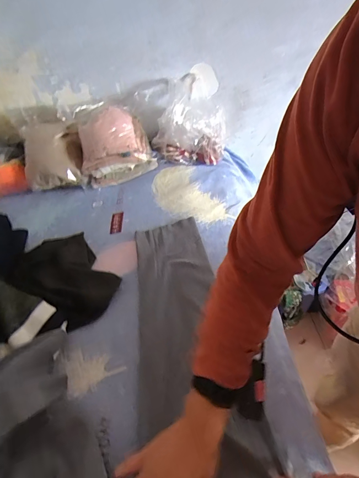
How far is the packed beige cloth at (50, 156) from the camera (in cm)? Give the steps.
Opposite edges: (53, 122), (53, 189)
Real size ≈ 18.9 cm
Size in pixels = 189 - 122 = 67 px
Focal length ≈ 320 px
Depth = focal length * real size / size in pixels = 320 * 18.9 / 67 = 90.3 cm
